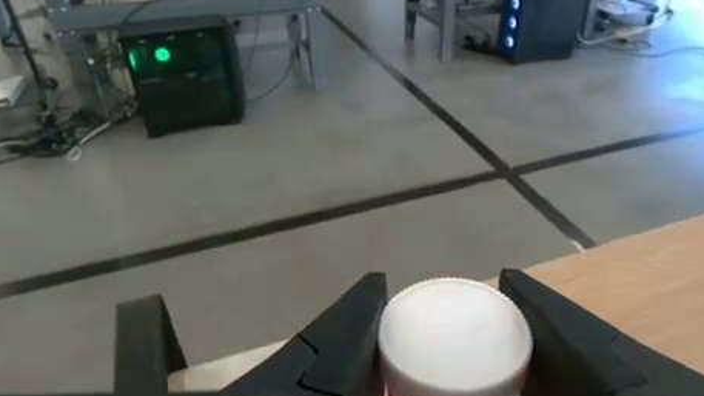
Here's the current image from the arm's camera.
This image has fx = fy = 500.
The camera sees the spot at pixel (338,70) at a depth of 10 feet.
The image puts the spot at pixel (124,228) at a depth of 6 feet.
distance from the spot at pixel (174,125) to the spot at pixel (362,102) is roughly 3 feet
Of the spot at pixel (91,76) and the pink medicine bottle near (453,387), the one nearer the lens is the pink medicine bottle near (453,387).
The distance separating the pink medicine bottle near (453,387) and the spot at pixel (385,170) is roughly 7 feet.
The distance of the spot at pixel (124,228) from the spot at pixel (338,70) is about 5 feet.
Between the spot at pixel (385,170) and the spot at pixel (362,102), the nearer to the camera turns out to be the spot at pixel (385,170).
